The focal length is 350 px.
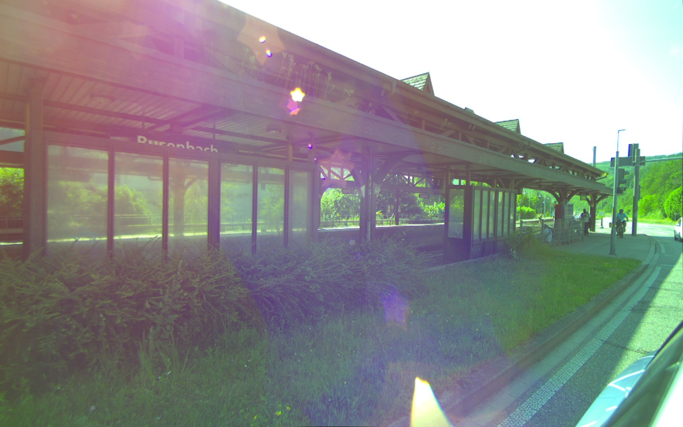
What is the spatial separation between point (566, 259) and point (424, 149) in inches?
242

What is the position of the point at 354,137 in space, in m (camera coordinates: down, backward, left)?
(-1.28, -6.55, -0.32)

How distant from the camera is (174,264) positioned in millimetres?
4388

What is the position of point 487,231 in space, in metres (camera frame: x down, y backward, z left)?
(0.68, -11.41, -4.86)

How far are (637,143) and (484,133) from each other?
670 inches

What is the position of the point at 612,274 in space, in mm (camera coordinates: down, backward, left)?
(1321, -7479, -5840)

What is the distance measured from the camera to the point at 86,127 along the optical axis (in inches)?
241

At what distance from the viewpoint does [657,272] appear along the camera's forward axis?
9133 millimetres

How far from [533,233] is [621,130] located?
2874cm

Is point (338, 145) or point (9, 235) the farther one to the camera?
point (9, 235)

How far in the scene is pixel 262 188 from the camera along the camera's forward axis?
5.44 m

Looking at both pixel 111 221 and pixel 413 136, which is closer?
pixel 111 221

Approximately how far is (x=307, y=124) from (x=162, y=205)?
89.2 inches

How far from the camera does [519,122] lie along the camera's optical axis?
20702mm

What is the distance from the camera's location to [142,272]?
10165 mm

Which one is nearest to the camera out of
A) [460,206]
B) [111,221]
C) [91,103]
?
[111,221]

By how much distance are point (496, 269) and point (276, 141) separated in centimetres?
580

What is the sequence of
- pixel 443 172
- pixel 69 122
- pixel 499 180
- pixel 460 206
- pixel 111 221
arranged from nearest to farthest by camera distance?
pixel 111 221, pixel 69 122, pixel 460 206, pixel 443 172, pixel 499 180

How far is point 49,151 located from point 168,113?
1.81 m

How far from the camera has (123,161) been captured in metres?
4.14

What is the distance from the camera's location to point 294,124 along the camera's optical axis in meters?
5.47

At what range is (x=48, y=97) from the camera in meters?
4.46
